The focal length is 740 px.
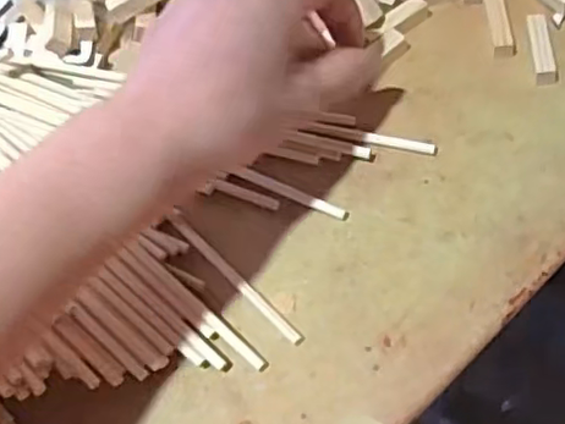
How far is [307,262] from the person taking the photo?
0.35m

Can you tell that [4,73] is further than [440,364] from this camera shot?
Yes

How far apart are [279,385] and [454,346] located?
0.254ft

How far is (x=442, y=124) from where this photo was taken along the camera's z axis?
366mm

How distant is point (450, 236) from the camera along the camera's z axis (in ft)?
1.10

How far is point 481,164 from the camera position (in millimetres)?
351

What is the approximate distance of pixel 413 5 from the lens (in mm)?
401

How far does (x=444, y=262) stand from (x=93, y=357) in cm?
15.9

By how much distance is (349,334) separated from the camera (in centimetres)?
32.1

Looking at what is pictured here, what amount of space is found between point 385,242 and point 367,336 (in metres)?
0.05

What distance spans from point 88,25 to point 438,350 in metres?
0.26

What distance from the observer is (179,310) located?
33.5cm

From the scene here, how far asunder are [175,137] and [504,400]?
0.89 m

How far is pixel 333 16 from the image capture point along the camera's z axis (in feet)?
1.14

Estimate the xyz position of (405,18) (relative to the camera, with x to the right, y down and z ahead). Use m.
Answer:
(0.067, -0.105, 0.400)

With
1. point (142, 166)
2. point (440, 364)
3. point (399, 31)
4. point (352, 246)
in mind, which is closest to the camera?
point (142, 166)

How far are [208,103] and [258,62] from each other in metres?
0.03

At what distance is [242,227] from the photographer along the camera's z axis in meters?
0.36

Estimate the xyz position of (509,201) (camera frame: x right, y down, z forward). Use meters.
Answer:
(0.107, -0.005, 0.338)

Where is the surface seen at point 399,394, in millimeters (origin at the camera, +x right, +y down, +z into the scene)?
(49, 77, 303)

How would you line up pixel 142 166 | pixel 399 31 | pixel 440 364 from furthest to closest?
pixel 399 31
pixel 440 364
pixel 142 166

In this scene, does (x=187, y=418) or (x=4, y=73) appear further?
(x=4, y=73)

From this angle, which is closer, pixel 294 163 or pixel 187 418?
pixel 187 418
